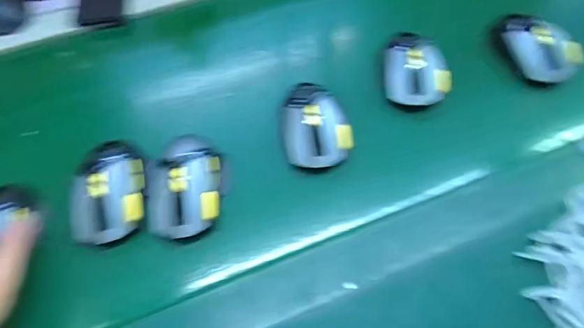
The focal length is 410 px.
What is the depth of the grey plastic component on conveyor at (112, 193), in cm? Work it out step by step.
Edge pixels: (109, 141), (109, 243)
Physical size ≈ 10.1 cm
Size in pixels = 243 − 141 = 102 px
Depth = focal length × physical size / size in pixels = 410 × 10.1 / 102 = 40.6 cm
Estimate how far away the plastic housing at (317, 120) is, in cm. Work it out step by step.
Edge pixels: (315, 83), (315, 169)
Physical size ≈ 9.4 cm
Size in pixels = 169 − 83 = 86 px
Depth = focal length × physical size / size in pixels = 410 × 9.4 / 86 = 44.8 cm
